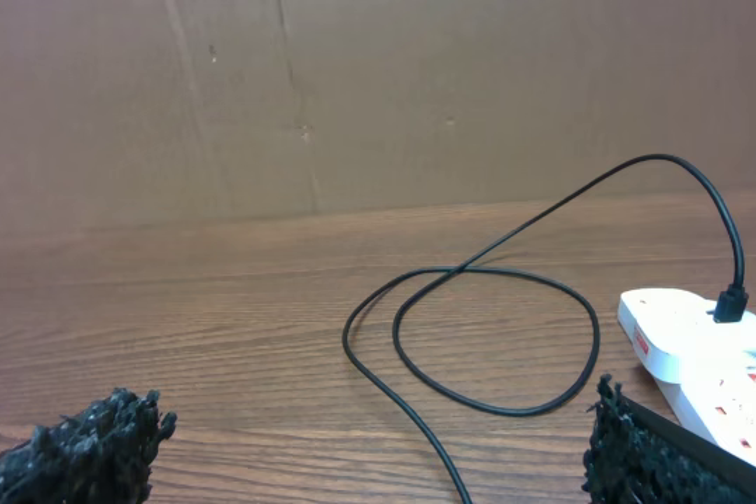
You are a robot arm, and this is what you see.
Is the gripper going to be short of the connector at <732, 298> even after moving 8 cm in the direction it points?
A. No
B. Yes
B
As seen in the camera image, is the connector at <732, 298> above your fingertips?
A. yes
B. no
A
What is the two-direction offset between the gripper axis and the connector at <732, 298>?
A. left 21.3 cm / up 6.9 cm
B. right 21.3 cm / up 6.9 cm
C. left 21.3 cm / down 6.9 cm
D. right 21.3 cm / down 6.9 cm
D
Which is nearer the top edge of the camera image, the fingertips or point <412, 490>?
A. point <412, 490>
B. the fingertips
B
